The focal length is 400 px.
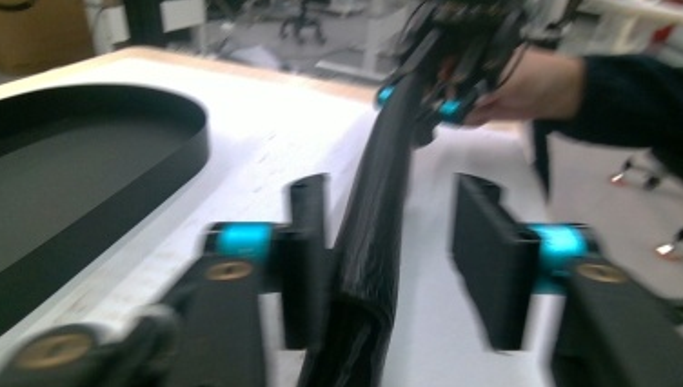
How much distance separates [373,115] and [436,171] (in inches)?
4.99

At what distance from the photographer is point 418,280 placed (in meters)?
0.233

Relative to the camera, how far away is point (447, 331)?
0.667 ft

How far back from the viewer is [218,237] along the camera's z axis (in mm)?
85

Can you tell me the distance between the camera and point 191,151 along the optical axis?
29.0 cm

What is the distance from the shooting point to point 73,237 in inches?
7.98

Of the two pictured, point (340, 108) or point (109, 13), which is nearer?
point (340, 108)

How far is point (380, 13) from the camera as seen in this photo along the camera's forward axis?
2.505 meters

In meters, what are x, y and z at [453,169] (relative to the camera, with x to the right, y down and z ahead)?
(0.102, -0.021, 0.356)

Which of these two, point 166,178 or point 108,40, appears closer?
point 166,178

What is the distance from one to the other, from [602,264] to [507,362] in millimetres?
143

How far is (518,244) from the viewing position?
7.5 centimetres

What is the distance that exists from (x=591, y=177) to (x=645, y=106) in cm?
195.8

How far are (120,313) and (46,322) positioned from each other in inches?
1.22

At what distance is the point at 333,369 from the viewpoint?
8.7 centimetres

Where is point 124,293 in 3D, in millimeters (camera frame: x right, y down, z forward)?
(-111, 51, 204)

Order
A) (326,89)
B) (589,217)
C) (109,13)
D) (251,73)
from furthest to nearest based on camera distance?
1. (109,13)
2. (589,217)
3. (251,73)
4. (326,89)
